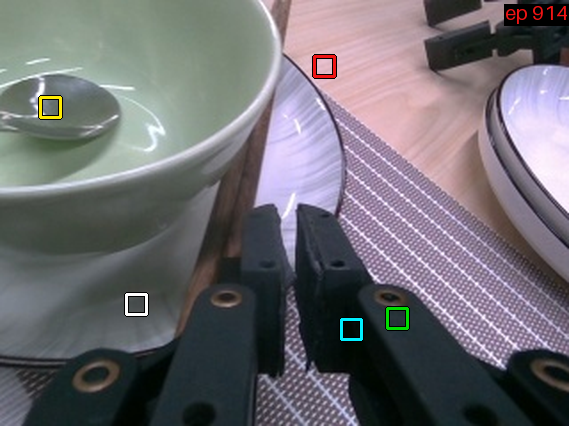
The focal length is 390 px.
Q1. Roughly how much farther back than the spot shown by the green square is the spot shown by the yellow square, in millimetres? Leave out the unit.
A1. 63

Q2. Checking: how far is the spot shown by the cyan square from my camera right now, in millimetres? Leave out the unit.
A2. 78

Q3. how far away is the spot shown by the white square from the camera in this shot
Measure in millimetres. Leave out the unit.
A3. 120

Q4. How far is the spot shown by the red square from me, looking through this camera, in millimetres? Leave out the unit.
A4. 251

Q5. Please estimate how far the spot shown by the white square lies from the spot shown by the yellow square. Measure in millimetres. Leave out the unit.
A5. 77

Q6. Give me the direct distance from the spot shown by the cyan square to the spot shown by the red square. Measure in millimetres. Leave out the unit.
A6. 210

